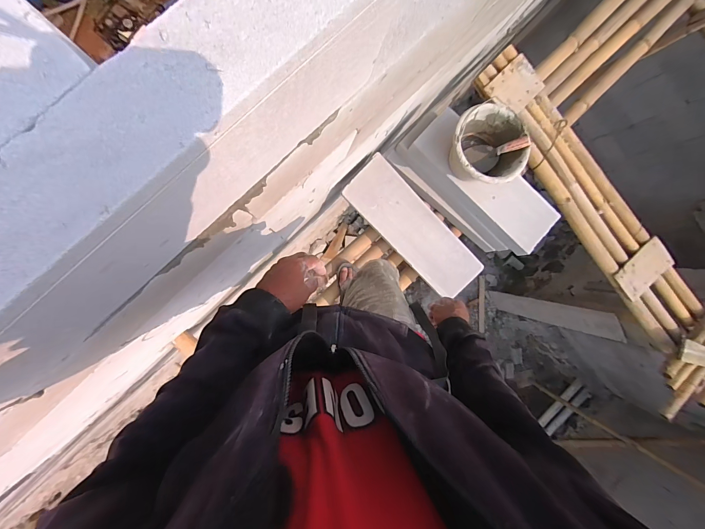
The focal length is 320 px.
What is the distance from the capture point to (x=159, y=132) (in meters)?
0.218

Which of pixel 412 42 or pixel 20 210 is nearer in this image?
pixel 20 210

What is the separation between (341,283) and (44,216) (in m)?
1.086

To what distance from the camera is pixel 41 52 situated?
0.676 feet

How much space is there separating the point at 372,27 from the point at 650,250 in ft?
5.794

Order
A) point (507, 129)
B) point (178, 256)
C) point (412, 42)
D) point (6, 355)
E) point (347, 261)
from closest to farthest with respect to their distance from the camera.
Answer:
point (6, 355) < point (178, 256) < point (412, 42) < point (507, 129) < point (347, 261)

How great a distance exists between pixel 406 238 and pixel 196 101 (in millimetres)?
1042

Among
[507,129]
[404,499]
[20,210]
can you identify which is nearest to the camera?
[404,499]

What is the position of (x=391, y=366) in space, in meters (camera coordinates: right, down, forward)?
(0.034, 0.089, 0.277)

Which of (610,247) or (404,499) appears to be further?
(610,247)

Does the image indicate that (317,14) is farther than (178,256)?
No

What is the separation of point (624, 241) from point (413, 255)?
1.043m

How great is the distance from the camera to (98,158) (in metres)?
0.215

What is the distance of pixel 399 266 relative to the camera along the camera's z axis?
1.352m

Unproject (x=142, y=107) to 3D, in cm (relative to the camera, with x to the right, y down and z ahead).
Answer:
(-14.2, -10.6, 21.6)

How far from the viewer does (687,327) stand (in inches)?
60.54

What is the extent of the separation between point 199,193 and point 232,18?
5.73 inches

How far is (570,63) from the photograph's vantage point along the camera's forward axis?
1458mm

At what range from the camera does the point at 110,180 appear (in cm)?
21.6

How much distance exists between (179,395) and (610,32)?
7.069ft

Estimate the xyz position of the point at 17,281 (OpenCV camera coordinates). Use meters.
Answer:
(-0.219, 0.011, 0.208)

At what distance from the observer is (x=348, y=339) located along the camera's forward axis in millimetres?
424

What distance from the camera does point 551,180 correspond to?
4.562ft
